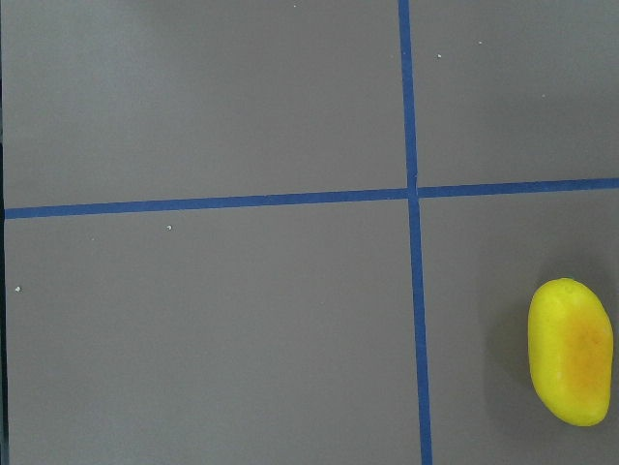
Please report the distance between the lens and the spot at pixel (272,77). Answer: About 43.1 centimetres
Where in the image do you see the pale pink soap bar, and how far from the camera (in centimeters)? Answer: Not visible
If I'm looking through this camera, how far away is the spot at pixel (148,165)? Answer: About 43.6 centimetres
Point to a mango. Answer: (571,351)
